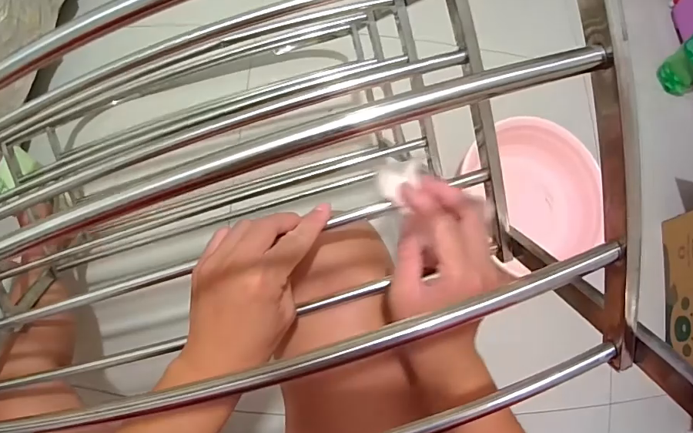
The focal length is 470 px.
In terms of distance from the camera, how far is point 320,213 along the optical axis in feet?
1.101

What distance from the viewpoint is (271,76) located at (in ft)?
3.145

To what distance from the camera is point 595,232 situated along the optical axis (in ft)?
2.886

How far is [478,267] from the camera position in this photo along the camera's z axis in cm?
29.9

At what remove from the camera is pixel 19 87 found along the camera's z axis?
2.525 ft

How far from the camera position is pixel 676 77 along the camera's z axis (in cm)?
110.8

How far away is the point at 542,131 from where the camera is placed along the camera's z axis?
35.63 inches

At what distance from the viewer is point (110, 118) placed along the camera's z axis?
0.972 metres
